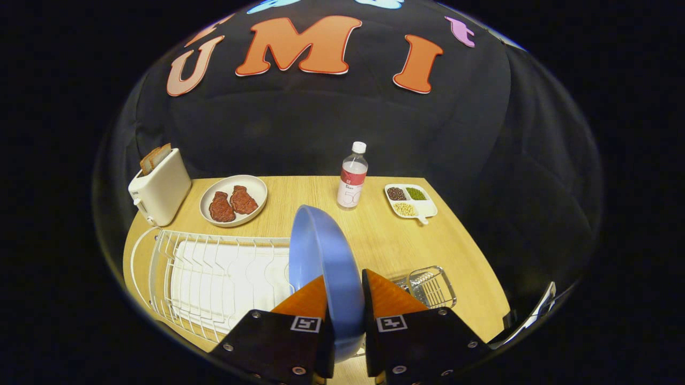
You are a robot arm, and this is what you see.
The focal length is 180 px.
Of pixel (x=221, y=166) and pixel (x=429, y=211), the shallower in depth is pixel (x=429, y=211).
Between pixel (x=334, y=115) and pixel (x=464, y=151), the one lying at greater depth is pixel (x=464, y=151).
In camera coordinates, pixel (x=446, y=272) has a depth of 0.311 metres.
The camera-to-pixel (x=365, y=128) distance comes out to 0.544 metres.
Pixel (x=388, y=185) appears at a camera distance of 0.536 metres.
